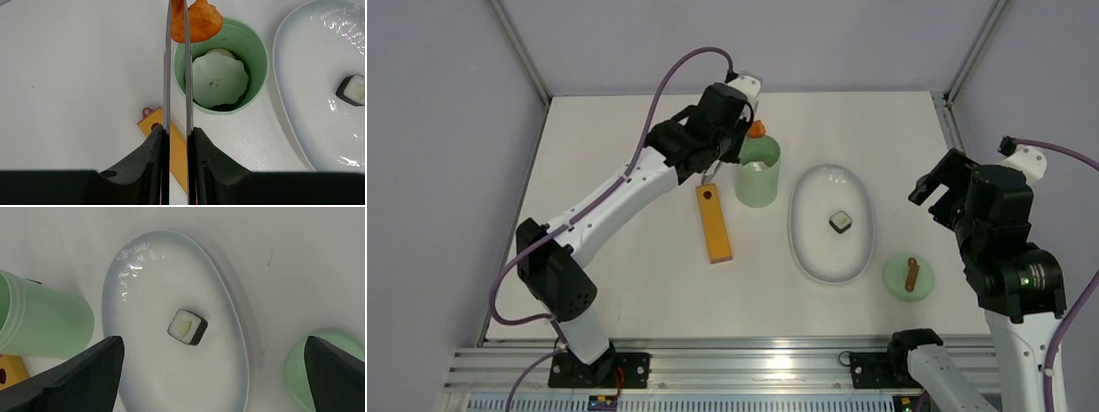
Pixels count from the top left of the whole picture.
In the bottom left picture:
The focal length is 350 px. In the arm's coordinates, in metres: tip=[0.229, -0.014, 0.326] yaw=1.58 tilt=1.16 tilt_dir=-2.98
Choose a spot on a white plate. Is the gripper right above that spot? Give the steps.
White plate: at (169, 394)
Spot straight below the gripper: (293, 375)
Error right in the picture ≈ -0.170 m
Error up in the picture ≈ -0.021 m
Picture right, in the arm's axes = (cos(yaw), sin(yaw)) = (cos(1.58), sin(1.58)) = (-0.009, 1.000)
Picture up, in the arm's axes = (-sin(yaw), cos(yaw)) = (-1.000, -0.009)
Move = error right × picture right + error up × picture up = -0.170 × (-0.009, 1.000) + (-0.021) × (-1.000, -0.009) = (0.023, -0.170) m
Goal = tip + move = (0.229, -0.014) + (0.023, -0.170) = (0.252, -0.184) m
Distance to move = √(0.023² + (-0.170)²) = 0.172 m
Lined up (within 0.02 m)? 0.172 ≥ 0.02, so no
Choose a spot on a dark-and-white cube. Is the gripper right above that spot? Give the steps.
Dark-and-white cube: at (187, 328)
Spot straight below the gripper: (293, 375)
Error right in the picture ≈ -0.133 m
Error up in the picture ≈ 0.063 m
Picture right, in the arm's axes = (cos(yaw), sin(yaw)) = (cos(1.58), sin(1.58)) = (-0.009, 1.000)
Picture up, in the arm's axes = (-sin(yaw), cos(yaw)) = (-1.000, -0.009)
Move = error right × picture right + error up × picture up = -0.133 × (-0.009, 1.000) + 0.063 × (-1.000, -0.009) = (-0.062, -0.134) m
Goal = tip + move = (0.229, -0.014) + (-0.062, -0.134) = (0.167, -0.148) m
Distance to move = √((-0.062)² + (-0.134)²) = 0.148 m
Lined up (within 0.02 m)? 0.148 ≥ 0.02, so no
